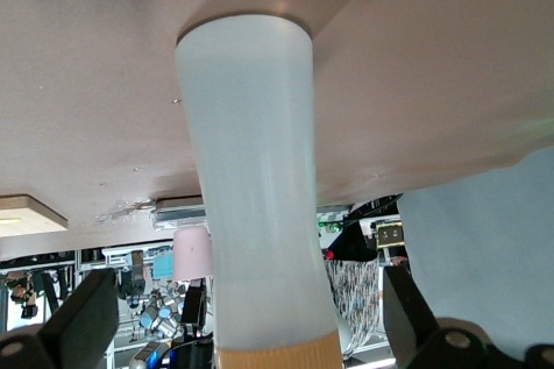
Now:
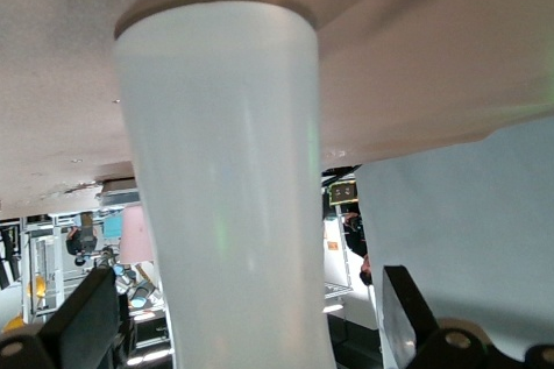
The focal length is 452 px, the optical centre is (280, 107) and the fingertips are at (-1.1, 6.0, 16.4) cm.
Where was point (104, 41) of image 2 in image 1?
[168, 45]
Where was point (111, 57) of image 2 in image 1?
[172, 60]
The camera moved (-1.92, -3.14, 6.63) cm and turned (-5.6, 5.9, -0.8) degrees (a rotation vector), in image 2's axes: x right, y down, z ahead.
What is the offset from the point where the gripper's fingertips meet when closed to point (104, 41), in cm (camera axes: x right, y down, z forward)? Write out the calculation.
Match in image 1: (168, 45)
Lens distortion: small
Without the rotation = (168, 45) rotated by (5.6, -5.9, 0.8) degrees = (116, -6)
Disparity in y = -6 - 41 = -47 px
Pixels from centre = -6 - 107 = -113 px
Depth = (focal length · move down - pixels from centre · move ahead) / disparity = (452 · (-3.14) - (-113) · 6.63) / (-47) = (-1419.28 - (-749.19)) / (-47) = -670.09 / (-47) = 14.3 cm
Right of the camera = (x - centre x) · depth / focal length = (104 - 280) · 14.3 / 452 = -5.6 cm
Down from the camera = (y - centre y) · depth / focal length = (41 - 107) · 14.3 / 452 = -2.1 cm
From the fingertips = (right, down, depth) - fingertips = (-5.6, -2.1, 14.3) - (-1.1, 6.0, 16.4) = (-4.5, -8.1, -2.1) cm
Would closing now pinch that exact spot? no
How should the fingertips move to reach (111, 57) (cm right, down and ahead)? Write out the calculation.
Match in image 1: (172, 60)
Lens distortion: small
Without the rotation = (172, 60) rotated by (5.6, -5.9, 0.8) degrees = (120, 11)
Disparity in y = 11 - 57 = -46 px
Pixels from centre = 11 - 107 = -96 px
Depth = (focal length · move down - pixels from centre · move ahead) / disparity = (452 · (-3.14) - (-96) · 6.63) / (-46) = (-1419.28 - (-636.48)) / (-46) = -782.8 / (-46) = 17.0 cm
Right of the camera = (x - centre x) · depth / focal length = (111 - 280) · 17.0 / 452 = -6.4 cm
Down from the camera = (y - centre y) · depth / focal length = (57 - 107) · 17.0 / 452 = -1.9 cm
From the fingertips = (right, down, depth) - fingertips = (-6.4, -1.9, 17.0) - (-1.1, 6.0, 16.4) = (-5.3, -7.9, 0.6) cm
Would closing now pinch that exact spot? no
